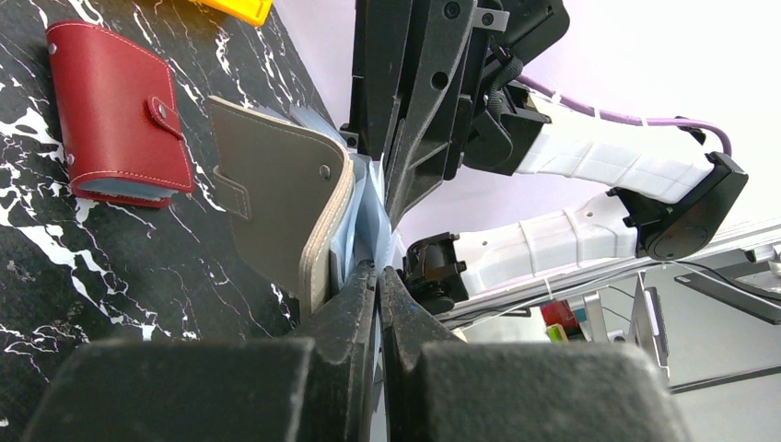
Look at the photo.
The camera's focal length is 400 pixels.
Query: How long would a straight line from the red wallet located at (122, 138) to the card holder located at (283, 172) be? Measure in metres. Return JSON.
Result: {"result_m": 0.134}
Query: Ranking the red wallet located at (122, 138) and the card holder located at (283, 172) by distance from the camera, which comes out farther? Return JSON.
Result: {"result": "red wallet"}
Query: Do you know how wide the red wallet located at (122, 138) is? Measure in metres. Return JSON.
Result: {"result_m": 0.072}
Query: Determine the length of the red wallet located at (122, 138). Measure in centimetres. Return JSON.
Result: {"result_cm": 11.1}
